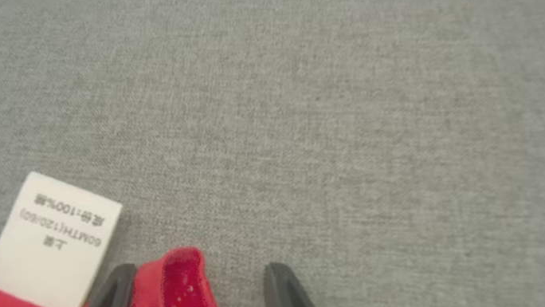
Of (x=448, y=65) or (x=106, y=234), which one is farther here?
(x=448, y=65)

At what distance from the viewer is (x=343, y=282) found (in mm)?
95

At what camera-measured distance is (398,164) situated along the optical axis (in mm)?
117

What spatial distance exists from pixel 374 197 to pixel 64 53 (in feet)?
0.400

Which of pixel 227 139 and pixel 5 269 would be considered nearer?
pixel 5 269

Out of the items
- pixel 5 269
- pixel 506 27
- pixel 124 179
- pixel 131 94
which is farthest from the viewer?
pixel 506 27

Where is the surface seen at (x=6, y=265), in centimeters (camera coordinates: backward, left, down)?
(-8.5, 6.6, 2.7)

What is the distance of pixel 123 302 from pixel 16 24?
0.471ft

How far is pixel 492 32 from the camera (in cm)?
15.3

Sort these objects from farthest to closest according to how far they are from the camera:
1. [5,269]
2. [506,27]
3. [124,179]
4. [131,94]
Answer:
[506,27] → [131,94] → [124,179] → [5,269]

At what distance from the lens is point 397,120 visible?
127mm

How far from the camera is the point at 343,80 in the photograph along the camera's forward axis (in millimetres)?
138

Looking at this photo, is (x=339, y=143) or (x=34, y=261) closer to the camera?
(x=34, y=261)

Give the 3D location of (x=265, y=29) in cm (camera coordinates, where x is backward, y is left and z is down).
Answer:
(-15.4, 0.4, -4.4)

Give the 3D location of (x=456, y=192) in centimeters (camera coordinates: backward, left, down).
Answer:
(-11.2, -4.7, 1.1)

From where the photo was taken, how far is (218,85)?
13.5 centimetres

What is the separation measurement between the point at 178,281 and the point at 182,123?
0.053 meters

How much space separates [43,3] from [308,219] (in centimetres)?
15.2

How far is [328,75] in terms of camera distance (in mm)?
139

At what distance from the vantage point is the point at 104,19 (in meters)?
0.161

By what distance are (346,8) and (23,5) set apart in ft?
0.447

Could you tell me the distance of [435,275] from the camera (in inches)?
3.84

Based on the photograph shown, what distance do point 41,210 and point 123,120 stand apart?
0.148ft
